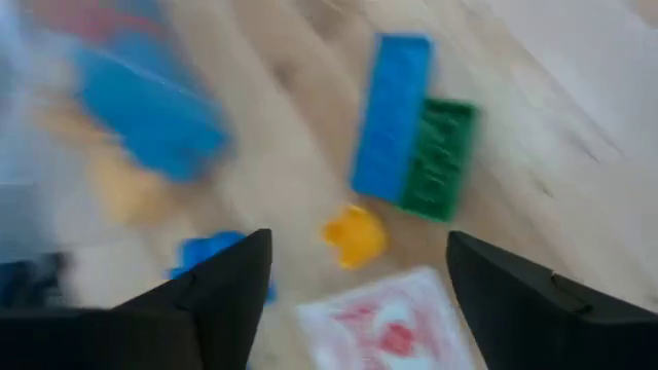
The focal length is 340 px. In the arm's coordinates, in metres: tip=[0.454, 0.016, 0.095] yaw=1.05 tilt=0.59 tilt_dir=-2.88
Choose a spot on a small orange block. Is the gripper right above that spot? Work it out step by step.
Small orange block: at (354, 235)
Going straight down, the gripper lands at: (419, 224)
Gap right in the image ≈ -0.037 m
Gap up in the image ≈ -0.008 m
Image right, in the arm's axes = (cos(yaw), sin(yaw)) = (cos(1.05), sin(1.05)) = (0.498, 0.867)
Image up, in the arm's axes = (-sin(yaw), cos(yaw)) = (-0.867, 0.498)
Move = gap right × image right + gap up × image up = -0.037 × (0.498, 0.867) + (-0.008) × (-0.867, 0.498) = (-0.011, -0.036) m
Target = tip + move = (0.454, 0.016) + (-0.011, -0.036) = (0.443, -0.020) m
Length of the move = √((-0.011)² + (-0.036)²) = 0.038 m
Lined up (within 0.02 m)? 0.038 ≥ 0.02, so no
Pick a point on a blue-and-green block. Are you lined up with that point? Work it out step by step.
Blue-and-green block: at (412, 130)
Going straight down, the gripper lands at: (419, 224)
Gap right in the image ≈ 0.000 m
Gap up in the image ≈ 0.055 m
Image right, in the arm's axes = (cos(yaw), sin(yaw)) = (cos(1.05), sin(1.05)) = (0.498, 0.867)
Image up, in the arm's axes = (-sin(yaw), cos(yaw)) = (-0.867, 0.498)
Move = gap right × image right + gap up × image up = 0.000 × (0.498, 0.867) + 0.055 × (-0.867, 0.498) = (-0.048, 0.027) m
Target = tip + move = (0.454, 0.016) + (-0.048, 0.027) = (0.406, 0.043) m
Length of the move = √((-0.048)² + 0.027²) = 0.055 m
Lined up (within 0.02 m)? 0.055 ≥ 0.02, so no
